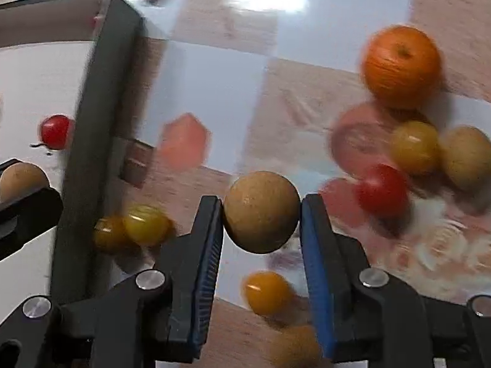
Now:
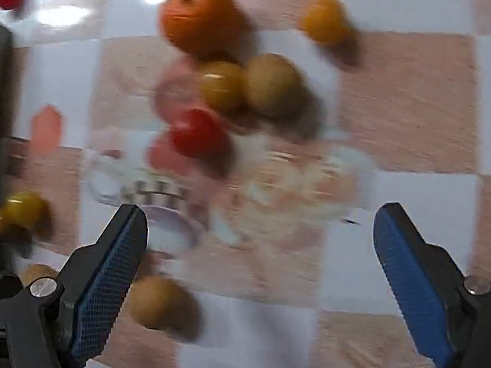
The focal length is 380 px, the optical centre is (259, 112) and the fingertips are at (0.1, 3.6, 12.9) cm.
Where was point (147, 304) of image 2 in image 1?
[285, 350]
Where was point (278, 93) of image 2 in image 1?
[476, 169]
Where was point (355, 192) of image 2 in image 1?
out of view
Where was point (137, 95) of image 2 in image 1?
[309, 131]
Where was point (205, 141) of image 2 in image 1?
[397, 202]
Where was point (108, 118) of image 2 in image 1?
[270, 148]
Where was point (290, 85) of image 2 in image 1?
[488, 163]
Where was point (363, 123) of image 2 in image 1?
out of view
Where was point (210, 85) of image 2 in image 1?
[411, 147]
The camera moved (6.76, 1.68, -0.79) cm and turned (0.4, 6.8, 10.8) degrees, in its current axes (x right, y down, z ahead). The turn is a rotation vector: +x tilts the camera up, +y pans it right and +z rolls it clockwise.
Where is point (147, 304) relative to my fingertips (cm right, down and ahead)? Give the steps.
In image 1: (285, 350)
Lens distortion: too large to triangulate
Estimated depth ≈ 14.6 cm
Right of the camera ≈ -4.9 cm
Down from the camera ≈ 8.4 cm
From the fingertips = (right, down, depth) - fingertips = (-4.9, 8.4, 14.6) - (0.1, 3.6, 12.9) = (-5.0, 4.8, 1.7) cm
Would the fingertips close on that exact spot? no
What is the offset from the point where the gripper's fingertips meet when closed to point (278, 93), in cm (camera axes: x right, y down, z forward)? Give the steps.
In image 1: (476, 169)
Lens distortion: too large to triangulate
Estimated depth ≈ 15.0 cm
Right of the camera = (x - centre x) · depth / focal length = (278 - 259) · 15.0 / 380 = 0.8 cm
Down from the camera = (y - centre y) · depth / focal length = (93 - 112) · 15.0 / 380 = -0.8 cm
From the fingertips = (right, down, depth) - fingertips = (0.8, -0.8, 15.0) - (0.1, 3.6, 12.9) = (0.7, -4.4, 2.1) cm
Would the fingertips close on that exact spot? no
